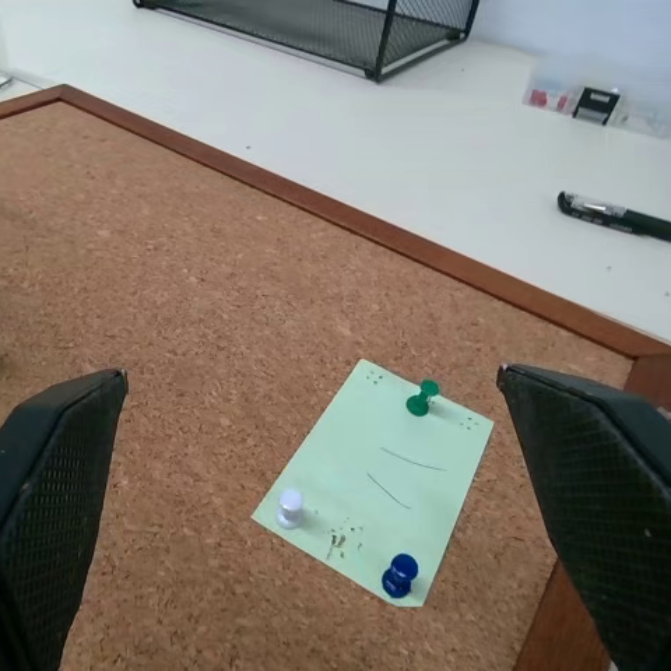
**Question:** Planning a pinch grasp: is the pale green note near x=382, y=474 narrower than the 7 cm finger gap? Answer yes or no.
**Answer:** Yes

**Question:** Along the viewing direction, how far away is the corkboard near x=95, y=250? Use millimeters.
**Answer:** Roughly 243 mm.

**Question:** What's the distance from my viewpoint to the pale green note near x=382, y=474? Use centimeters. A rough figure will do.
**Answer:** It's roughly 17 cm from the lens.

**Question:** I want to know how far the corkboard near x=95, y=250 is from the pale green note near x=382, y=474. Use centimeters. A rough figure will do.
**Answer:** approx 15 cm

